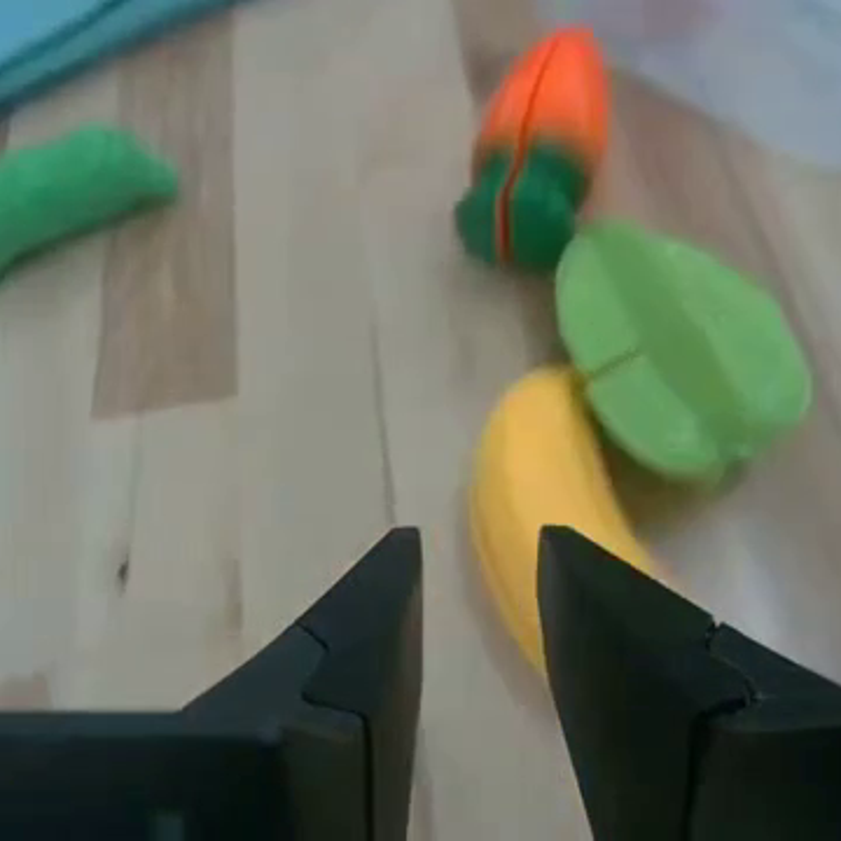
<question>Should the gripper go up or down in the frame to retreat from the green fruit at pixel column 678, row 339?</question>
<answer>Down</answer>
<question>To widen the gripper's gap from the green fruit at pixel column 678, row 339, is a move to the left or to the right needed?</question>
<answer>Left</answer>
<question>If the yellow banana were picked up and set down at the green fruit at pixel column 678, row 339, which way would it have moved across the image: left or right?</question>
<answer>Right</answer>
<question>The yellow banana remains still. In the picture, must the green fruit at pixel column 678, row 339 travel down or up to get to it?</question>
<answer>Down</answer>
